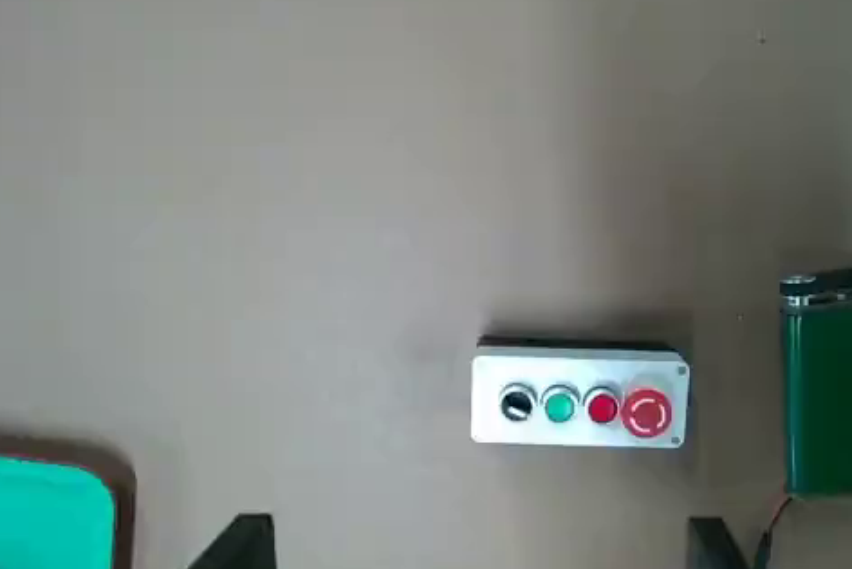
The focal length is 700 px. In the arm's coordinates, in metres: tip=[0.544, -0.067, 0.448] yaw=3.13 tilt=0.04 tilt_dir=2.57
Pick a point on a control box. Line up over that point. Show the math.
Control box: pixel (538, 394)
Where the gripper would land: (503, 282)
Gap right in the picture ≈ 0.027 m
Gap up in the picture ≈ -0.080 m
Picture right, in the arm's axes = (cos(yaw), sin(yaw)) = (cos(3.13), sin(3.13)) = (-1.000, 0.012)
Picture up, in the arm's axes = (-sin(yaw), cos(yaw)) = (-0.012, -1.000)
Move = gap right × picture right + gap up × picture up = 0.027 × (-1.000, 0.012) + (-0.080) × (-0.012, -1.000) = (-0.026, 0.080) m
Goal = tip + move = (0.544, -0.067) + (-0.026, 0.080) = (0.518, 0.013) m
Distance to move = √((-0.026)² + 0.080²) = 0.084 m
Already lined up (within 0.02 m)? 0.084 ≥ 0.02, so no
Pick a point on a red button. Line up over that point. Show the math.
Red button: pixel (647, 412)
Where the gripper would land: (503, 282)
Gap right in the picture ≈ 0.108 m
Gap up in the picture ≈ -0.090 m
Picture right, in the arm's axes = (cos(yaw), sin(yaw)) = (cos(3.13), sin(3.13)) = (-1.000, 0.012)
Picture up, in the arm's axes = (-sin(yaw), cos(yaw)) = (-0.012, -1.000)
Move = gap right × picture right + gap up × picture up = 0.108 × (-1.000, 0.012) + (-0.090) × (-0.012, -1.000) = (-0.107, 0.091) m
Goal = tip + move = (0.544, -0.067) + (-0.107, 0.091) = (0.437, 0.024) m
Distance to move = √((-0.107)² + 0.091²) = 0.140 m
Already lined up (within 0.02 m)? 0.140 ≥ 0.02, so no
